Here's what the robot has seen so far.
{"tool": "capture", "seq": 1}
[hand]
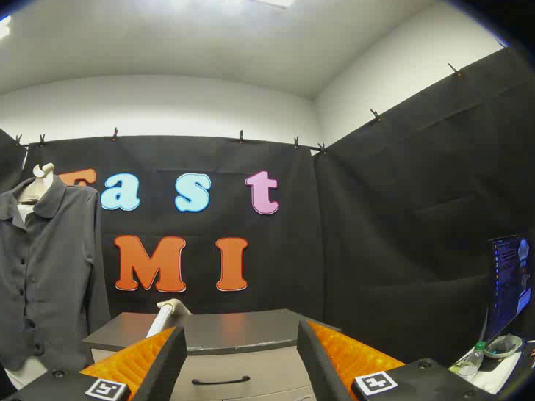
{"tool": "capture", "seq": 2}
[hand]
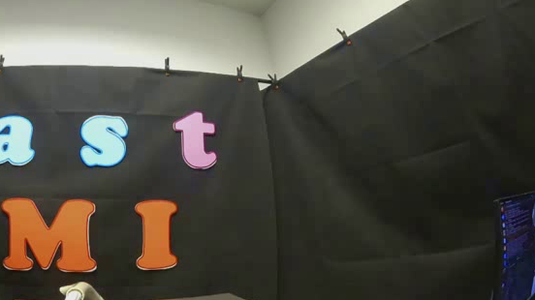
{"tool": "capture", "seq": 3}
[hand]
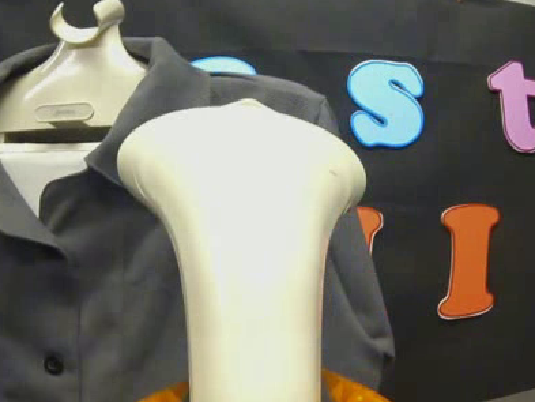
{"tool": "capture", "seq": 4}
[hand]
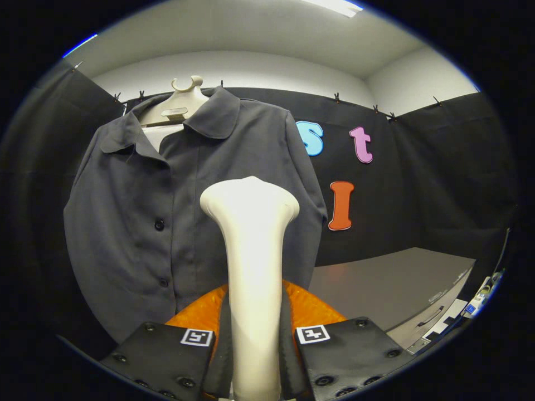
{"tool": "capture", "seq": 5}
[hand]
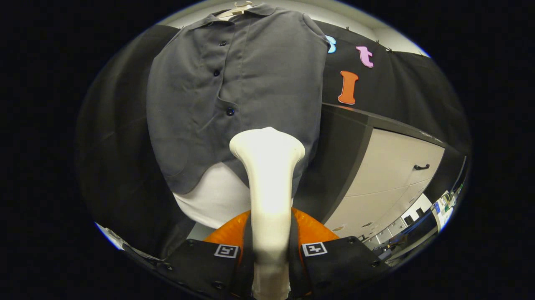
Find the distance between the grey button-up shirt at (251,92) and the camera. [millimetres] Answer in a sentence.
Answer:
It's 246 millimetres away.
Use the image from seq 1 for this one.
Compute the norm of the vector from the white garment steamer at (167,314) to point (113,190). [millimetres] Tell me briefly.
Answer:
994 millimetres
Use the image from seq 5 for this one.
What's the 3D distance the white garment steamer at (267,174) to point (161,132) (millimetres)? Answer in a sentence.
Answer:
It comes to 316 millimetres.
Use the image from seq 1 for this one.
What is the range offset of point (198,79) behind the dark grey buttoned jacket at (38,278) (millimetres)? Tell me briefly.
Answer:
Approximately 1855 millimetres.
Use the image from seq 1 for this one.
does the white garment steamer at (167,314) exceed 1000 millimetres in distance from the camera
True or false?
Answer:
False
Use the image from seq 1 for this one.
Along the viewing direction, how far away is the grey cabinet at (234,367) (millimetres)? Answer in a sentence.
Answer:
I'd estimate 380 millimetres.
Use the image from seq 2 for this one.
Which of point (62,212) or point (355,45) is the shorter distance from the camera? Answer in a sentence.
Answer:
The closer one is point (62,212).
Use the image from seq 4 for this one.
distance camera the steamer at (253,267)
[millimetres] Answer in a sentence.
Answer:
The depth is 110 millimetres.
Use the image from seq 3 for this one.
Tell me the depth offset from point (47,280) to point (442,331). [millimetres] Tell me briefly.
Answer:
Approximately 759 millimetres.
